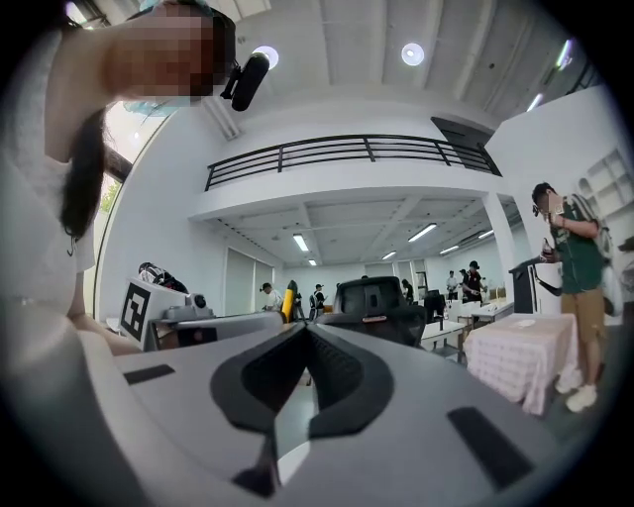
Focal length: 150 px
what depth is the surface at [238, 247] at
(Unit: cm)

338.6 cm

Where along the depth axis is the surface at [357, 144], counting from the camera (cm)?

216.4 cm

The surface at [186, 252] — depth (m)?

1.963 m

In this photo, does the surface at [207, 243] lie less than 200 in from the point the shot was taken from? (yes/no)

Yes

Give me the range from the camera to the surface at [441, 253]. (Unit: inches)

159.8 in

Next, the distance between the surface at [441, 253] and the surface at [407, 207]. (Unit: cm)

320.6 cm

